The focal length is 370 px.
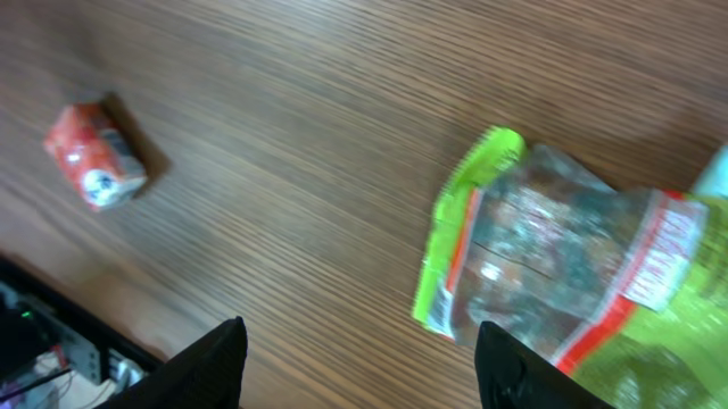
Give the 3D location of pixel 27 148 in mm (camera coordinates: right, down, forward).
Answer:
(-325, -54, 357)

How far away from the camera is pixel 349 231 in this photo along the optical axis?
25.1 centimetres

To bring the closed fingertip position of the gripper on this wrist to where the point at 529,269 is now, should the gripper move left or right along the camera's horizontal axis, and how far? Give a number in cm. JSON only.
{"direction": "right", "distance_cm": 7.7}

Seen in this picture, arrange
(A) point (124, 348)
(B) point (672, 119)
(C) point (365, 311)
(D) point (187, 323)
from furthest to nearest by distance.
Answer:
(A) point (124, 348) → (D) point (187, 323) → (C) point (365, 311) → (B) point (672, 119)

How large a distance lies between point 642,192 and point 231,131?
239 millimetres

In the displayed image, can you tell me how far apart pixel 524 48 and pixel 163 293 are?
36.2 cm

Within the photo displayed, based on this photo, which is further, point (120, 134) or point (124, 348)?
point (124, 348)

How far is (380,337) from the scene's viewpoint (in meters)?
0.273

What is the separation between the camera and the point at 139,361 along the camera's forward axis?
390 millimetres

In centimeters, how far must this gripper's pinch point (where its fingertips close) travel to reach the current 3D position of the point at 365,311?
18.1

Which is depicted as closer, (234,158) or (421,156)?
(421,156)

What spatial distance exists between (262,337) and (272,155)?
0.551ft

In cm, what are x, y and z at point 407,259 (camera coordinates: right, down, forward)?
(3.1, 3.7, 24.2)

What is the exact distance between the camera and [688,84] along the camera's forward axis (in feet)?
0.528

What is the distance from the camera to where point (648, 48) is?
6.37 inches

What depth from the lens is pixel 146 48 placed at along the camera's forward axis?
0.264 metres

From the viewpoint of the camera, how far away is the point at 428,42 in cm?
19.4

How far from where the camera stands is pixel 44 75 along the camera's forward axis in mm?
313

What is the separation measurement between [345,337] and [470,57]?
8.47 inches

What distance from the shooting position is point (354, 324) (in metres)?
0.277

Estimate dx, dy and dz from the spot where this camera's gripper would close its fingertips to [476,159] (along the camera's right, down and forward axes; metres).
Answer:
(0.057, -0.056, 0.088)

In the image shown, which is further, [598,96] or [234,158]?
[234,158]

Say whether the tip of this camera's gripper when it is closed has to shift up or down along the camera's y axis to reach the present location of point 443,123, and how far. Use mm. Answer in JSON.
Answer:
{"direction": "up", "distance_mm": 79}

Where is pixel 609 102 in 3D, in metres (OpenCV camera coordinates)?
(0.118, -0.048, 0.174)

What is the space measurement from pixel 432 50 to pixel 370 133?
0.058 m

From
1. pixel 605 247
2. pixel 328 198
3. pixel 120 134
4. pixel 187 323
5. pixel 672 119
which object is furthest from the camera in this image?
pixel 187 323
